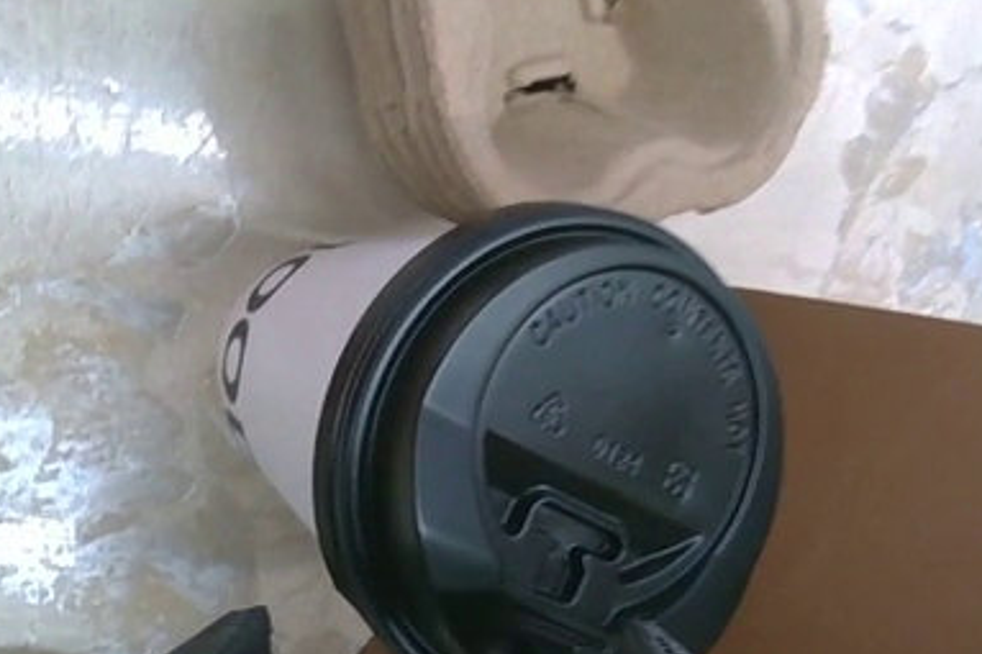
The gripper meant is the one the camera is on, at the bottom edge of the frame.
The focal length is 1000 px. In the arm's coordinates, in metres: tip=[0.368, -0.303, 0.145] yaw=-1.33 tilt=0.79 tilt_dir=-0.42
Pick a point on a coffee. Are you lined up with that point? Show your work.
Coffee: at (544, 450)
Where the gripper would land if it went straight down: (437, 632)
Offset right in the picture ~ 0.019 m
Offset up in the picture ~ 0.026 m
Picture right, in the arm's axes = (cos(yaw), sin(yaw)) = (cos(-1.33), sin(-1.33)) = (0.238, -0.971)
Picture up, in the arm's axes = (-sin(yaw), cos(yaw)) = (0.971, 0.238)
Move = offset right * picture right + offset up * picture up = 0.019 * (0.238, -0.971) + 0.026 * (0.971, 0.238) = (0.030, -0.012) m
Goal = tip + move = (0.368, -0.303) + (0.030, -0.012) = (0.398, -0.315) m
Length of the move = sqrt(0.030**2 + (-0.012)**2) = 0.032 m
Lined up (within 0.02 m)? 0.032 >= 0.02, so no
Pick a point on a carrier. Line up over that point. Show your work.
Carrier: at (583, 14)
Where the gripper would land if it went straight down: (437, 632)
Offset right in the picture ~ 0.093 m
Offset up in the picture ~ 0.109 m
Picture right, in the arm's axes = (cos(yaw), sin(yaw)) = (cos(-1.33), sin(-1.33)) = (0.238, -0.971)
Picture up, in the arm's axes = (-sin(yaw), cos(yaw)) = (0.971, 0.238)
Move = offset right * picture right + offset up * picture up = 0.093 * (0.238, -0.971) + 0.109 * (0.971, 0.238) = (0.128, -0.064) m
Goal = tip + move = (0.368, -0.303) + (0.128, -0.064) = (0.496, -0.367) m
Length of the move = sqrt(0.128**2 + (-0.064)**2) = 0.143 m
Lined up to begin with (within 0.02 m)? 0.143 >= 0.02, so no
